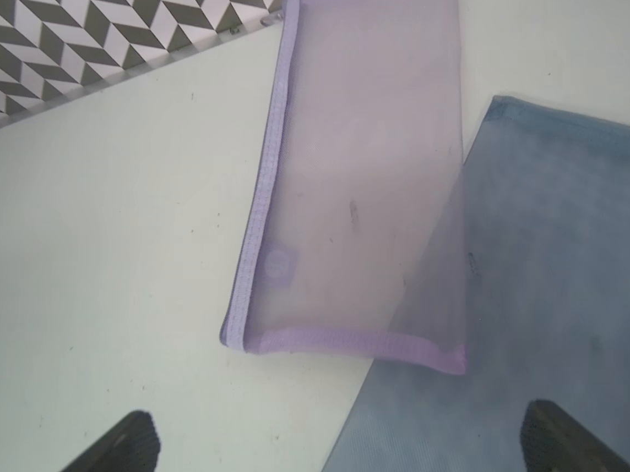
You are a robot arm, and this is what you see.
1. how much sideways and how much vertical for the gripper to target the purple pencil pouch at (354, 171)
Right 0.020 m, up 0.018 m.
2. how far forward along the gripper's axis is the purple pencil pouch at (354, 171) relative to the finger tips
0.133 m.
